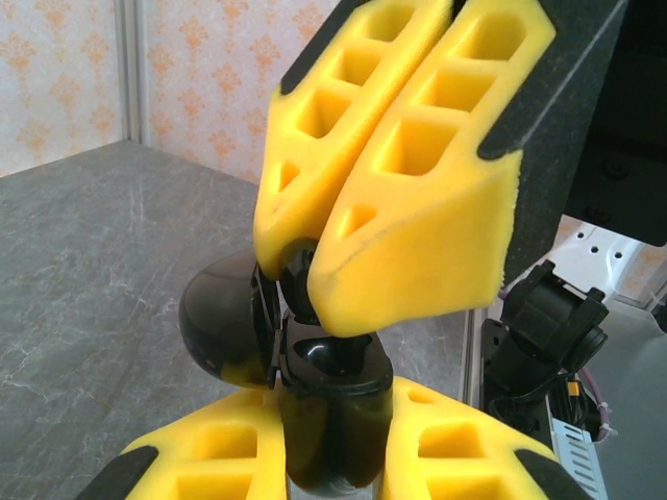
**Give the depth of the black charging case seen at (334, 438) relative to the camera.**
~6.6 cm

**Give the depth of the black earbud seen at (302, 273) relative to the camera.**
~7.1 cm

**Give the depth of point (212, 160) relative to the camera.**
~83.7 cm

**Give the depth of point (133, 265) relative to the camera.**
~50.4 cm

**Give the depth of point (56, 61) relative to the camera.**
~65.9 cm

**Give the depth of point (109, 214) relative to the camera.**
~58.5 cm

